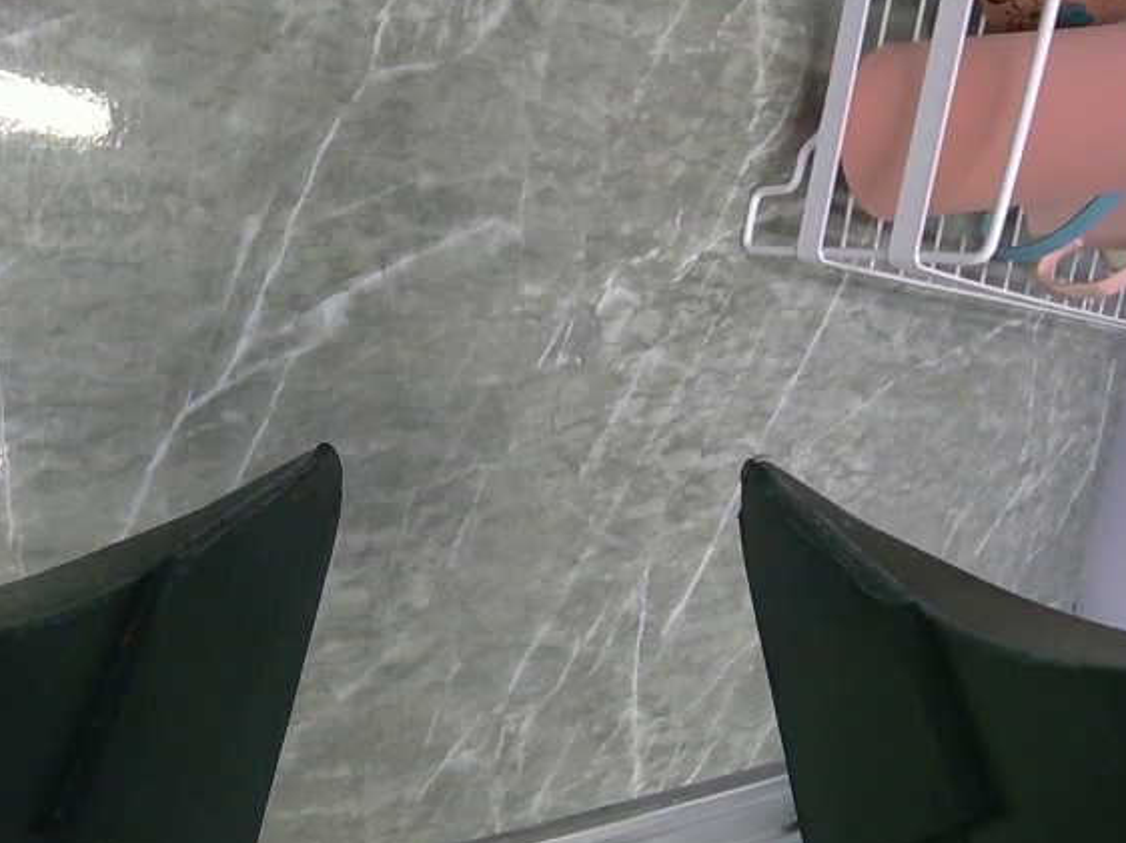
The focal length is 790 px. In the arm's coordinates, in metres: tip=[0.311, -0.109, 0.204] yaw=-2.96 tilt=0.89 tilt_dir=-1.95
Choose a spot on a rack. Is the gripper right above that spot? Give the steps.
Rack: pixel (914, 13)
Going straight down, the gripper lands at: (292, 354)
Offset right in the picture ≈ 0.357 m
Offset up in the picture ≈ 0.179 m
Picture right, in the arm's axes = (cos(yaw), sin(yaw)) = (cos(-2.96), sin(-2.96)) = (-0.984, -0.181)
Picture up, in the arm's axes = (-sin(yaw), cos(yaw)) = (0.181, -0.984)
Move = offset right × picture right + offset up × picture up = 0.357 × (-0.984, -0.181) + 0.179 × (0.181, -0.984) = (-0.319, -0.241) m
New position = tip + move = (0.311, -0.109) + (-0.319, -0.241) = (-0.008, -0.350) m
Length of the move = √((-0.319)² + (-0.241)²) = 0.400 m
Lined up (within 0.02 m)? 0.400 ≥ 0.02, so no
